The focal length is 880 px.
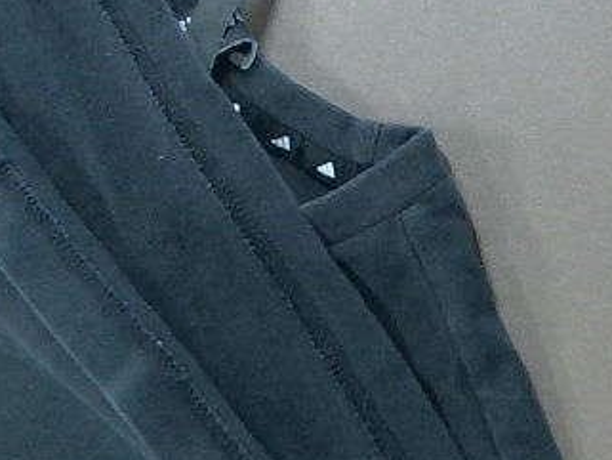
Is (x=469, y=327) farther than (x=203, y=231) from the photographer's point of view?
No

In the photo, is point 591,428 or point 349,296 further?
point 349,296

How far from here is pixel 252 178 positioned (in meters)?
0.274

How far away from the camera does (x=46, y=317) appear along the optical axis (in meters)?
0.280

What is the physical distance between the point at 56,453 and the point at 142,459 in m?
0.031

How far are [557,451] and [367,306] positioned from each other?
65 mm

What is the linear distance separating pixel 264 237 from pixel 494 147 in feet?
0.244

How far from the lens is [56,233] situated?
290 mm

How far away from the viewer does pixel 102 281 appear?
282 mm

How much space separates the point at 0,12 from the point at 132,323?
5.11 inches

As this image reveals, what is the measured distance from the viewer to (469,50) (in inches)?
10.32

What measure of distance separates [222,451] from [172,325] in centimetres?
4.4

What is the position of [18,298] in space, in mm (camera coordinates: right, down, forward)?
(-93, 22, 289)

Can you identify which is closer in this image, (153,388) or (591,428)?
(591,428)

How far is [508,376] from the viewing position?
244 mm

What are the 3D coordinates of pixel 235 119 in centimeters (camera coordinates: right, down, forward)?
(-2.2, -3.5, 27.8)

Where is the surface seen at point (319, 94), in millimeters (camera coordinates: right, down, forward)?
(4, -43, 281)

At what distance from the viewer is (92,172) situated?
0.297 m

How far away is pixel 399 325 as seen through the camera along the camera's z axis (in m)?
0.257

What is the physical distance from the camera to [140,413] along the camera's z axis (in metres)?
0.264

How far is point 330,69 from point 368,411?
106 mm
